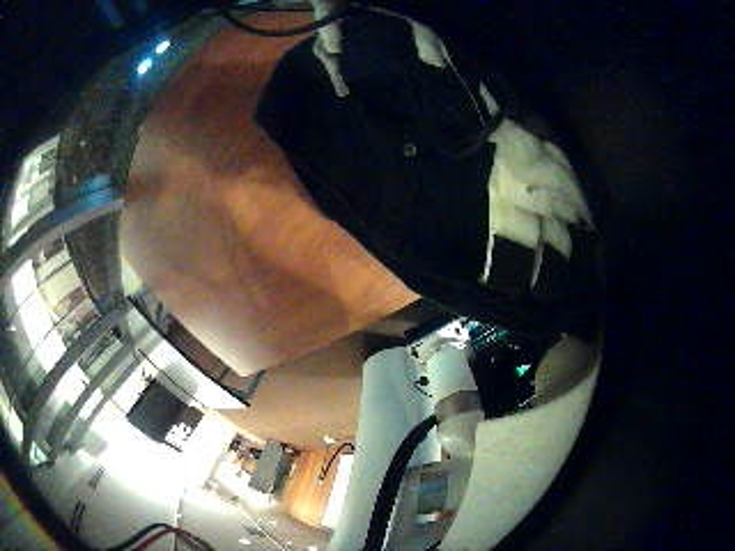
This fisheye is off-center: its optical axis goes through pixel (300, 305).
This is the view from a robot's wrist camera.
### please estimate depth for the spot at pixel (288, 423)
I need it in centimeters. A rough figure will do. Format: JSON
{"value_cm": 308}

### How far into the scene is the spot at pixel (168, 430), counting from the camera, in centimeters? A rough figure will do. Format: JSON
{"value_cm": 302}

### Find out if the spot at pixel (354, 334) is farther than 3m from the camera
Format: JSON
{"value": false}

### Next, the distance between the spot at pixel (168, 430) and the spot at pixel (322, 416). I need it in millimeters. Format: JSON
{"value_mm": 3998}

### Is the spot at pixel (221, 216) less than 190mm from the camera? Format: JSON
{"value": false}

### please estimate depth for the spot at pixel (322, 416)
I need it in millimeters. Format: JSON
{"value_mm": 2371}

